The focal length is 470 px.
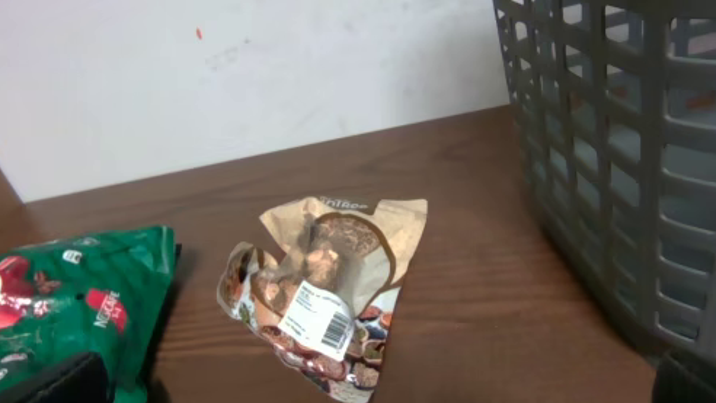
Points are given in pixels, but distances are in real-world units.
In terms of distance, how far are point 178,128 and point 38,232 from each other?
223 mm

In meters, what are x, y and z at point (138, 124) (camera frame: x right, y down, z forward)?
(-0.295, -0.104, 0.623)

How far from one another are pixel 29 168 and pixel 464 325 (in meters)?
0.653

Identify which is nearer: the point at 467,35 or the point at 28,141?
the point at 467,35

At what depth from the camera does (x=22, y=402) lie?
7.0cm

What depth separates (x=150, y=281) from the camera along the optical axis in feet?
1.253

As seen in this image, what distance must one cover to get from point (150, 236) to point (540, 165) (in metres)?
0.318

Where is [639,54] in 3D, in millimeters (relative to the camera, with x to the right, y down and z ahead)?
(97, -51, 167)

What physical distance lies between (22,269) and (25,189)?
41.5 cm

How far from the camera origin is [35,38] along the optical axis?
1.855ft

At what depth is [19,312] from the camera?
1.040 ft

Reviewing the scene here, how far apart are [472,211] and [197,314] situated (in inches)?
9.92

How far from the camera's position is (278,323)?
301 millimetres

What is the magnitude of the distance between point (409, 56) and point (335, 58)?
9.0 cm

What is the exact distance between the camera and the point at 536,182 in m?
0.351

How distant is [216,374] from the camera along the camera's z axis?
32.3 cm

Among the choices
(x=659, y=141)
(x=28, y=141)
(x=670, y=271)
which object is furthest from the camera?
(x=28, y=141)

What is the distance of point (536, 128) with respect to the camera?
30.9cm

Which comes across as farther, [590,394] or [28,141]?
[28,141]

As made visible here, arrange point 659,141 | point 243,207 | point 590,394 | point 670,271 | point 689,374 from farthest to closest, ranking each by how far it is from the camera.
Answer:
point 243,207, point 590,394, point 670,271, point 659,141, point 689,374

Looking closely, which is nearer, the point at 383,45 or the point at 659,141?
the point at 659,141

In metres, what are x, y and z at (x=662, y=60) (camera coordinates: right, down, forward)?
(0.099, -0.046, 0.159)

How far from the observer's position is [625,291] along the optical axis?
0.841 ft
